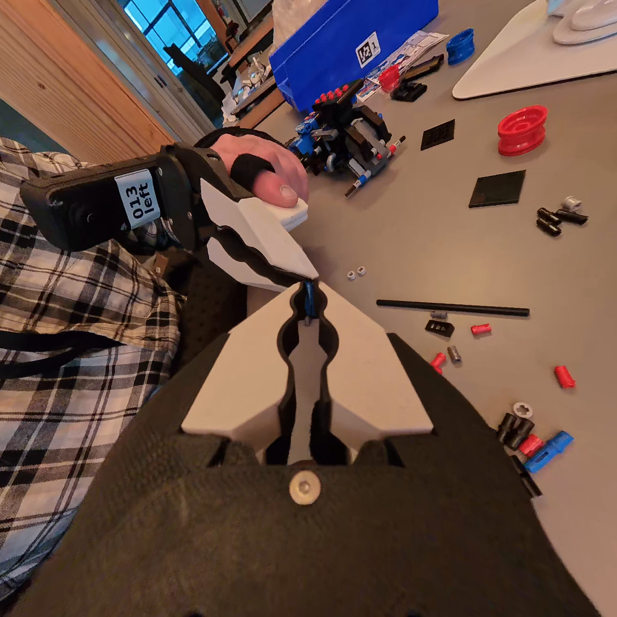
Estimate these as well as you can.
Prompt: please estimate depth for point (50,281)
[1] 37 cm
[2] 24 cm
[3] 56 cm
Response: 2

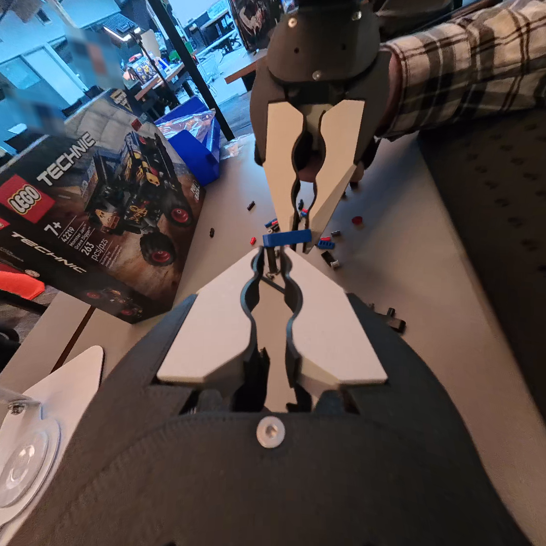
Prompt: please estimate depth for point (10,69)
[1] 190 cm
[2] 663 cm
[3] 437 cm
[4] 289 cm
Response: 3

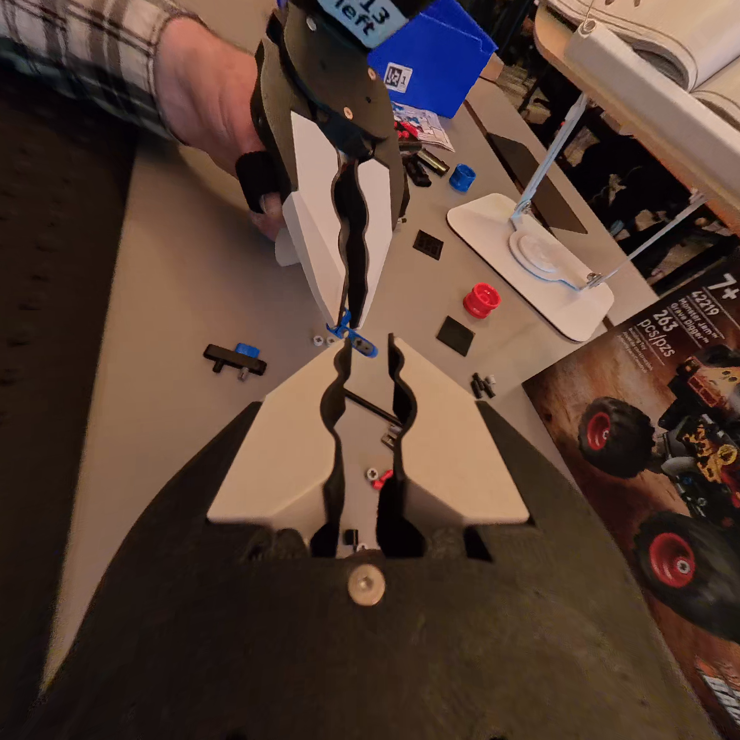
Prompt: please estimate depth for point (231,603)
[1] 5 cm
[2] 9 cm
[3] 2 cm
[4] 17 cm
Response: 1

